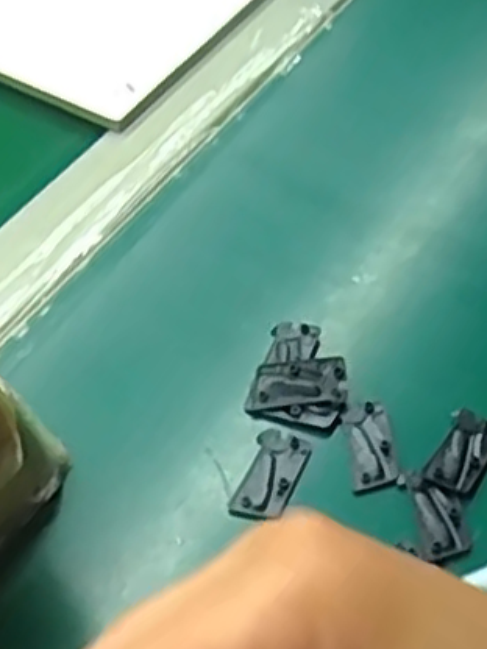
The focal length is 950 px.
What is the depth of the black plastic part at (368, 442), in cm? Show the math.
Opposite edges: (364, 401), (379, 490)
Physical size ≈ 3.1 cm
Size in pixels = √((379 − 364)² + (490 − 401)²) = 90 px
Depth = focal length × physical size ÷ size in pixels = 950 × 3.1 ÷ 90 = 32.7 cm
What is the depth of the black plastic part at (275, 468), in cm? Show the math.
Opposite edges: (288, 431), (249, 520)
Physical size ≈ 3.3 cm
Size in pixels = √((288 − 249)² + (520 − 431)²) = 97 px
Depth = focal length × physical size ÷ size in pixels = 950 × 3.3 ÷ 97 = 32.3 cm
